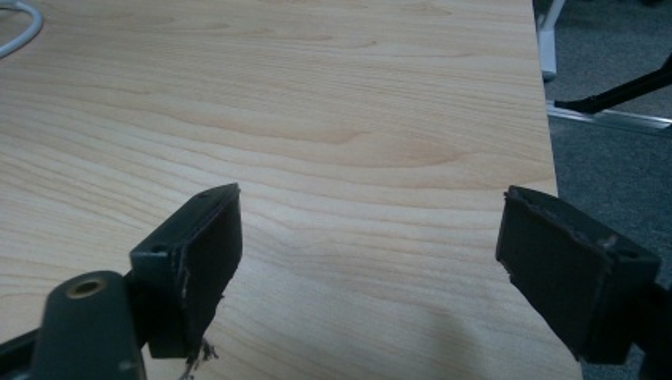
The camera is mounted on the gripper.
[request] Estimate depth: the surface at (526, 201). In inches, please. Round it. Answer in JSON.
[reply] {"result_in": 3}
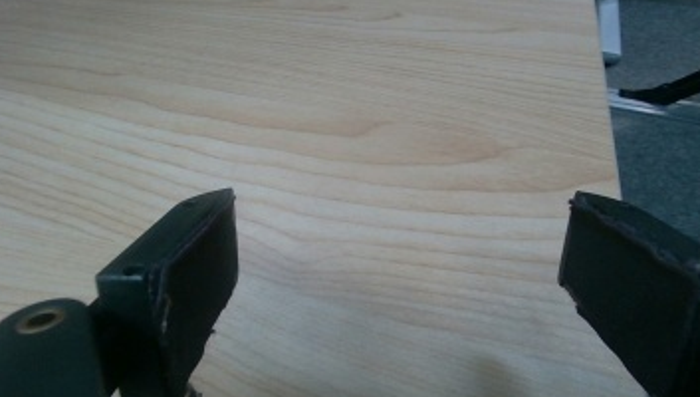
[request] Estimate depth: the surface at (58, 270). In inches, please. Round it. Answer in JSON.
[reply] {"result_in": 6}
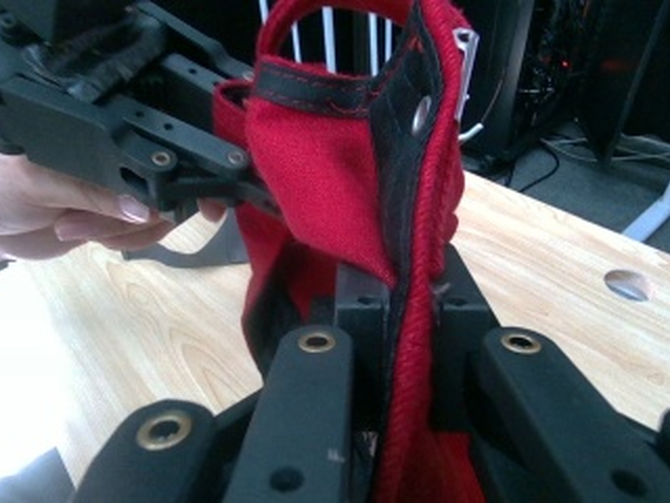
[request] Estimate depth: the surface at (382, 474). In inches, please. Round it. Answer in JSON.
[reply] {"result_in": 3}
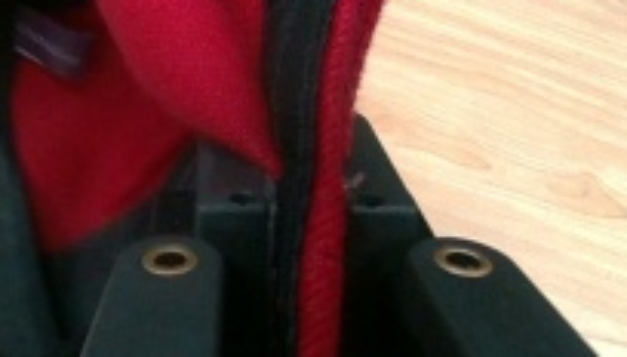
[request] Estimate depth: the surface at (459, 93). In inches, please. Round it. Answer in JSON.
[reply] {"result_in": 15}
